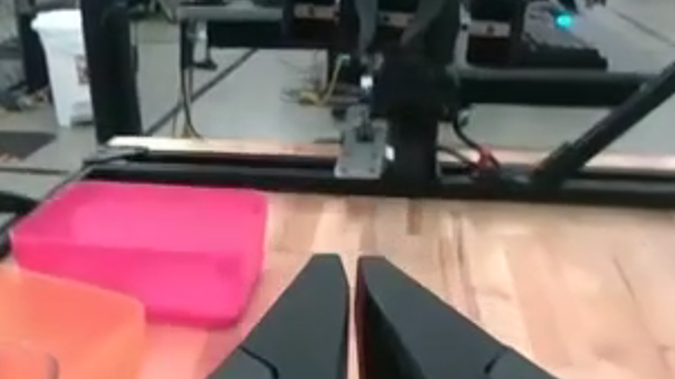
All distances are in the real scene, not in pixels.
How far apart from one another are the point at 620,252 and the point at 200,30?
2.600 ft

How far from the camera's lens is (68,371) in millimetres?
381

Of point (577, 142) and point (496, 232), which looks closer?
point (496, 232)

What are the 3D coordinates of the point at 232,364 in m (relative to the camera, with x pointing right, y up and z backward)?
(-0.010, -0.017, -0.071)

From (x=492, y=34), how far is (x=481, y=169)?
0.262m

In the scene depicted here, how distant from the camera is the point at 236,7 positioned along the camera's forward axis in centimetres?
116.5

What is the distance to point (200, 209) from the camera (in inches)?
25.05

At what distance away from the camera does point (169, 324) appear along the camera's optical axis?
1.790ft

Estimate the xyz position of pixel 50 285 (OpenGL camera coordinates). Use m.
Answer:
(-0.190, -0.064, -0.470)

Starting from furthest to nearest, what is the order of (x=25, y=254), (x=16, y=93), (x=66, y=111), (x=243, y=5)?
1. (x=16, y=93)
2. (x=66, y=111)
3. (x=243, y=5)
4. (x=25, y=254)

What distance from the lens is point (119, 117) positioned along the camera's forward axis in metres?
2.048

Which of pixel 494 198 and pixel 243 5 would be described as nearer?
pixel 494 198

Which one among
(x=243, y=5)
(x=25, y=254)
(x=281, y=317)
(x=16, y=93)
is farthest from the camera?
(x=16, y=93)

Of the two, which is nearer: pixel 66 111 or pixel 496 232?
pixel 496 232

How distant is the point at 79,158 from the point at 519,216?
118.35 inches

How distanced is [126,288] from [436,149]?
38.7 centimetres

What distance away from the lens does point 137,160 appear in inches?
33.89

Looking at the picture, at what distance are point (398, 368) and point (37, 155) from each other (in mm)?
3647

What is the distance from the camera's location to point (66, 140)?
11.939 ft

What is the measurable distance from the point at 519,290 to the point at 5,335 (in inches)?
15.64

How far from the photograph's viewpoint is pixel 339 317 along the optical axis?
8.3 centimetres

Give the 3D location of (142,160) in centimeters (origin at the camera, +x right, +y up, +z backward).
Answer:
(-23.7, 3.5, -86.3)

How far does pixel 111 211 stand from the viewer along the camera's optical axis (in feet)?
2.118
